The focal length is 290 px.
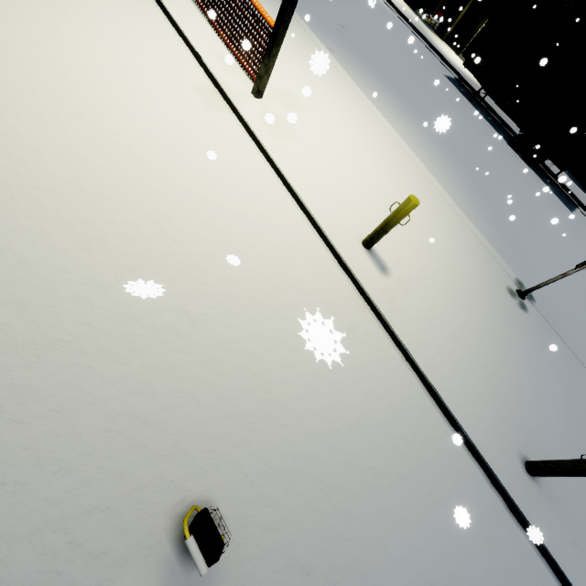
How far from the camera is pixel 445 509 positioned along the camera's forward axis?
3.66 m

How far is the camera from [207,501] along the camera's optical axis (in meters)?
2.62

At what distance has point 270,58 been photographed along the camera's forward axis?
5.45 m

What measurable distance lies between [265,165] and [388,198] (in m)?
2.93

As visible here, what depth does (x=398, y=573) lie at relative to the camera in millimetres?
3055

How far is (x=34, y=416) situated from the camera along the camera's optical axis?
236cm

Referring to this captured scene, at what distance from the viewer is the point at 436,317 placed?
523 centimetres

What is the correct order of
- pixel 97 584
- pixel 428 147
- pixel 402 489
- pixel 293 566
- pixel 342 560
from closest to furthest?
pixel 97 584 → pixel 293 566 → pixel 342 560 → pixel 402 489 → pixel 428 147

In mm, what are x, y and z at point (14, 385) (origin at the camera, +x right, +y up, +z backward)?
(-2282, -761, -2398)

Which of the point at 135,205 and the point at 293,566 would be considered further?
the point at 135,205

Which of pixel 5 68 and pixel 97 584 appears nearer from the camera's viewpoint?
pixel 97 584

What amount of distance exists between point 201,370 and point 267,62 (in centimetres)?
569

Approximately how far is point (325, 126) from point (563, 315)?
8.68 meters

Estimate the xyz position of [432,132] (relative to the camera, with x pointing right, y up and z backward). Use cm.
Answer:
(540, 622, -1134)

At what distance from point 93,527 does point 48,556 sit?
270 millimetres

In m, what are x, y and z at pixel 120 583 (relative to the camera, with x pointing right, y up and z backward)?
(-1.27, -2.13, -2.15)

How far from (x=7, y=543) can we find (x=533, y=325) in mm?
9019

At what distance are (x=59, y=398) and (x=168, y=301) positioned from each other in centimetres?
129

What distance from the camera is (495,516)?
12.9ft

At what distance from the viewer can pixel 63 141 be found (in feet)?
12.1

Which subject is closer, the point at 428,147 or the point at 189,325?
the point at 189,325

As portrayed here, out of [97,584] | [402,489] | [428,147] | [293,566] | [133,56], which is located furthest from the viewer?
[428,147]

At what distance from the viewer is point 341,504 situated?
312 centimetres
